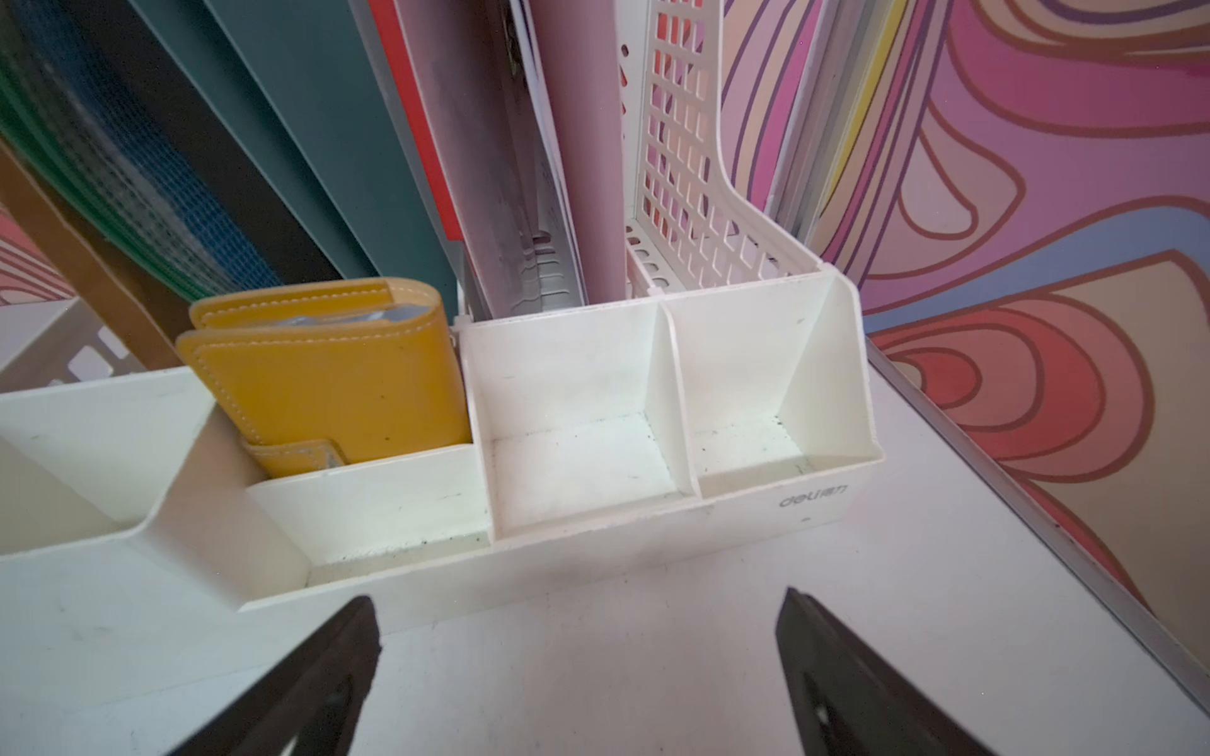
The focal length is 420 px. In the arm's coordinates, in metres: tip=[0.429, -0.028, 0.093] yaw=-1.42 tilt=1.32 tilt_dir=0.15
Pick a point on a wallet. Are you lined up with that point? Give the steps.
Wallet: pixel (327, 373)
Going straight down, the gripper lands at: (589, 722)
Gap right in the image ≈ -0.085 m
Gap up in the image ≈ 0.062 m
Image right, in the arm's axes = (cos(yaw), sin(yaw)) = (cos(-1.42), sin(-1.42)) = (0.150, -0.989)
Image up, in the arm's axes = (-sin(yaw), cos(yaw)) = (0.989, 0.150)
Move = gap right · image right + gap up · image up = -0.085 · (0.150, -0.989) + 0.062 · (0.989, 0.150) = (0.049, 0.093) m
Target = tip + move = (0.429, -0.028) + (0.049, 0.093) = (0.478, 0.065) m
Distance to move = √(0.049² + 0.093²) = 0.105 m
Lined up (within 0.02 m)? 0.105 ≥ 0.02, so no
